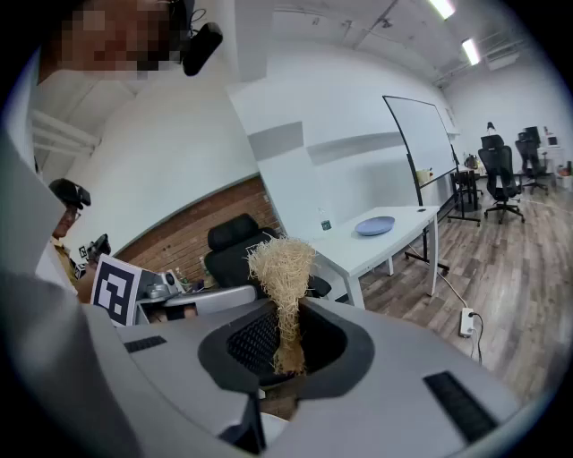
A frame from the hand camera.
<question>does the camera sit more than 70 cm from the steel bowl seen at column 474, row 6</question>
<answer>No steel bowl in view, so I can't say.</answer>
